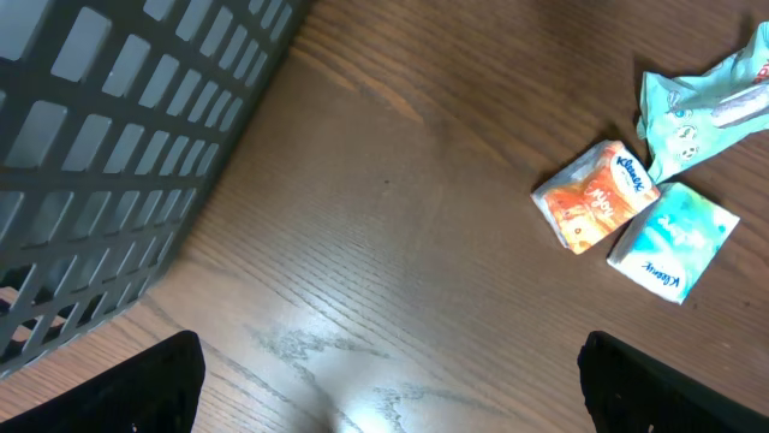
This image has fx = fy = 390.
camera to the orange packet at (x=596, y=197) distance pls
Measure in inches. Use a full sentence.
The camera sees the orange packet at (x=596, y=197) at a depth of 10.7in.
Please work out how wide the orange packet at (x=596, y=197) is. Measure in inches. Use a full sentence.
Side to side, the width of the orange packet at (x=596, y=197) is about 2.9in.
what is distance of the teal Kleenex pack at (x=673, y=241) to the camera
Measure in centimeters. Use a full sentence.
The teal Kleenex pack at (x=673, y=241) has a depth from the camera of 27.2cm.
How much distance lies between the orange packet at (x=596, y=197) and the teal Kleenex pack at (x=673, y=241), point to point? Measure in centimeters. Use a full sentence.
distance from the orange packet at (x=596, y=197) to the teal Kleenex pack at (x=673, y=241) is roughly 6.3cm
